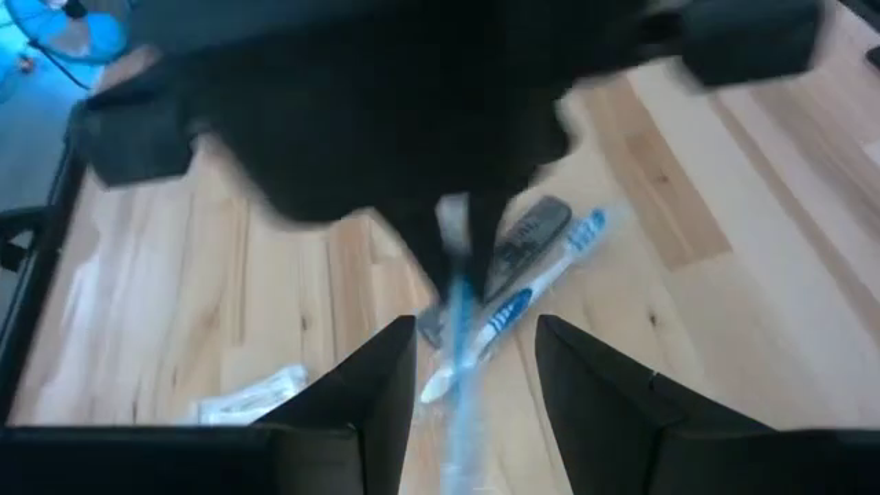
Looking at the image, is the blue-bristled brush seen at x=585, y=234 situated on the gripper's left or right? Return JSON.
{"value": "right"}
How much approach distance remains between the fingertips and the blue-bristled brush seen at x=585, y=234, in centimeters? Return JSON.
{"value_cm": 16}
